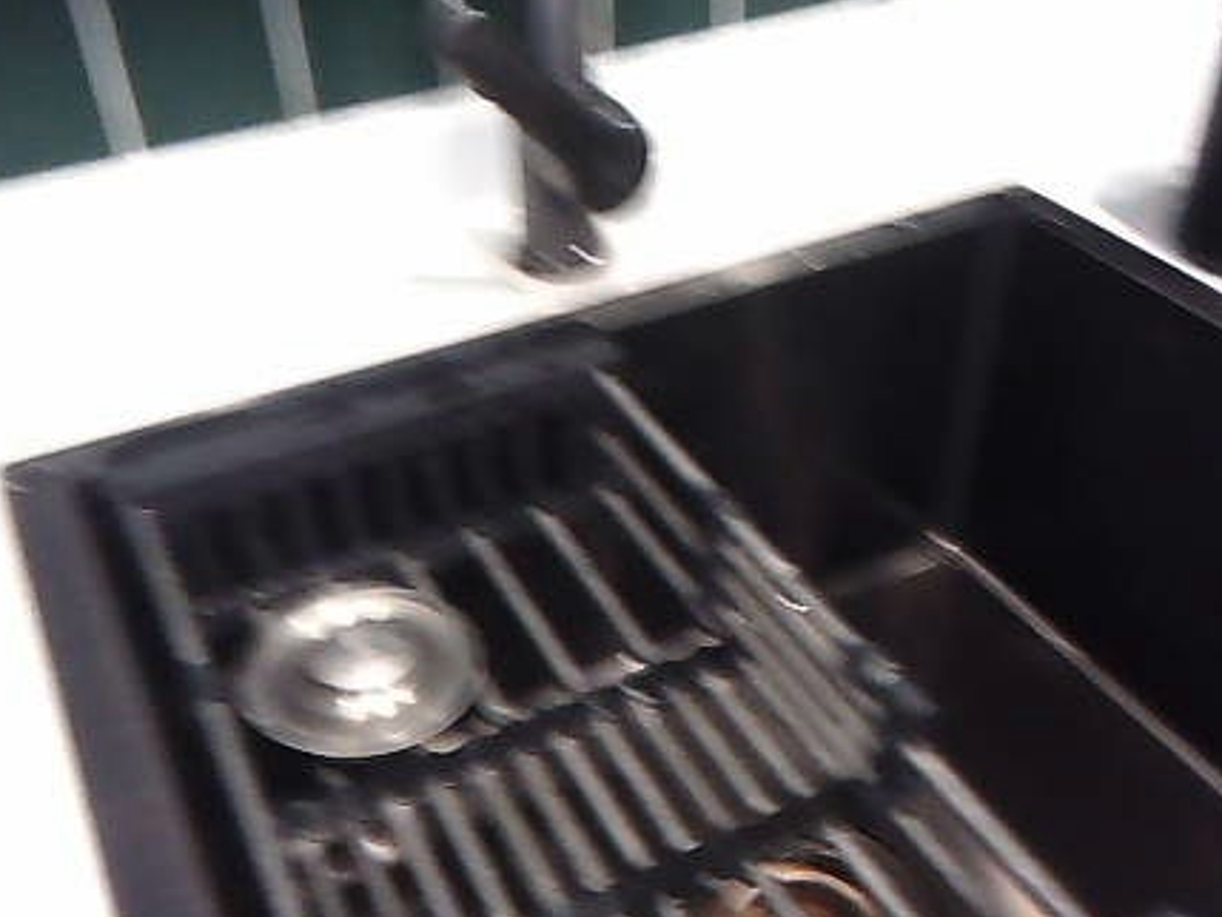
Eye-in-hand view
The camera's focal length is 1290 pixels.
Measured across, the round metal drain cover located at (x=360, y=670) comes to 8.8 cm.
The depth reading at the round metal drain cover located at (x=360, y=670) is 47.3 cm.
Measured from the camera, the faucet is 50.3 cm away.
